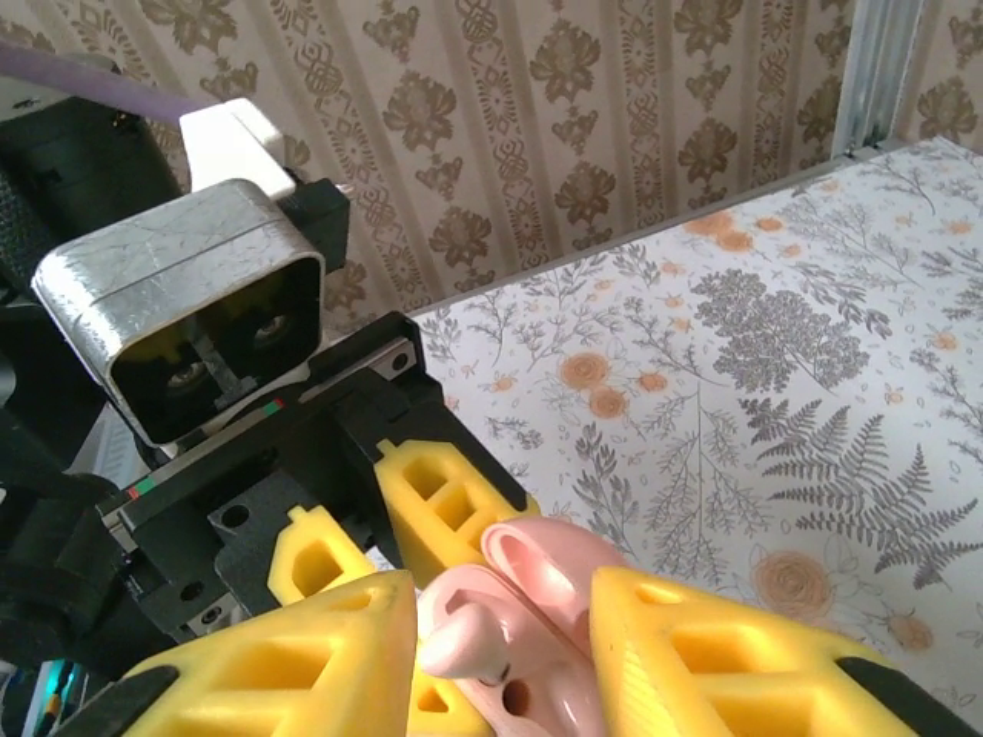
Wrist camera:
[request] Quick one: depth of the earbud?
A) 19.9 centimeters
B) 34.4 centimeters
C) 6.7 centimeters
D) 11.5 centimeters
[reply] D
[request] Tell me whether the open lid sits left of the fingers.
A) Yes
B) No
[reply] B
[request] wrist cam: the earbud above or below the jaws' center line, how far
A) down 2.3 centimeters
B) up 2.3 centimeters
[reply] A
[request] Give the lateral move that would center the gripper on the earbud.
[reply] Left 0.5 centimeters.
